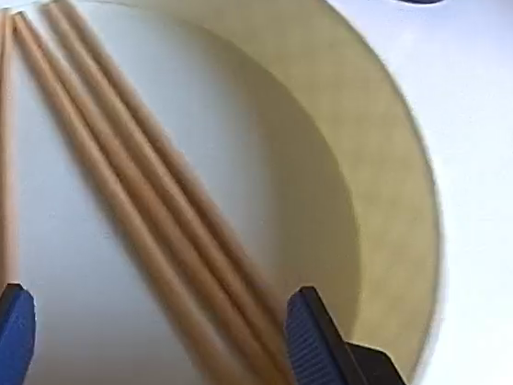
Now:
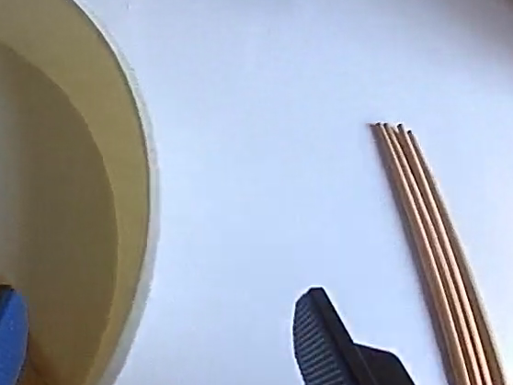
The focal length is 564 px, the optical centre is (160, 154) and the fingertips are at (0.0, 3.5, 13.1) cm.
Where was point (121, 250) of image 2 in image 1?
[366, 248]
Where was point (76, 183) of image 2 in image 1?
[314, 179]
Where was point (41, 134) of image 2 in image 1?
[276, 130]
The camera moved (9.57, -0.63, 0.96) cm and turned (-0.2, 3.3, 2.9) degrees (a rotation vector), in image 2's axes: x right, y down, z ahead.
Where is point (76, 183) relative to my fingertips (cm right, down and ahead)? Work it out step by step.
In image 1: (314, 179)
Lens distortion: small
Corrected for the turn = (314, 179) rotated by (0.2, -3.3, -2.9) degrees = (281, 170)
Disparity in x = 281 - 76 = 205 px
Pixels from centre = 281 - 160 = 121 px
Depth = (focal length * move right - pixels from centre * move ahead) / disparity = (564 * 9.57 - 121 * 0.96) / 205 = (5397.48 - 116.16) / 205 = 5281.32 / 205 = 25.8 cm
Right of the camera = (x - centre x) * depth / focal length = (76 - 160) * 25.8 / 564 = -3.8 cm
Down from the camera = (y - centre y) * depth / focal length = (183 - 154) * 25.8 / 564 = 1.3 cm
From the fingertips = (right, down, depth) - fingertips = (-3.8, 1.3, 25.8) - (0.0, 3.5, 13.1) = (-3.8, -2.2, 12.7) cm
Would the fingertips close on that exact spot? no
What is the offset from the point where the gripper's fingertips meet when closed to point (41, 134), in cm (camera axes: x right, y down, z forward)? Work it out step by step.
In image 1: (276, 130)
Lens distortion: small
Corrected for the turn = (276, 130) rotated by (0.2, -3.3, -2.9) degrees = (241, 123)
Disparity in x = 241 - 41 = 200 px
Pixels from centre = 241 - 160 = 81 px
Depth = (focal length * move right - pixels from centre * move ahead) / disparity = (564 * 9.57 - 81 * 0.96) / 200 = (5397.48 - 77.76) / 200 = 5319.72 / 200 = 26.6 cm
Right of the camera = (x - centre x) * depth / focal length = (41 - 160) * 26.6 / 564 = -5.6 cm
Down from the camera = (y - centre y) * depth / focal length = (134 - 154) * 26.6 / 564 = -0.9 cm
From the fingertips = (right, down, depth) - fingertips = (-5.6, -0.9, 26.6) - (0.0, 3.5, 13.1) = (-5.6, -4.4, 13.5) cm
Would the fingertips close on that exact spot? no
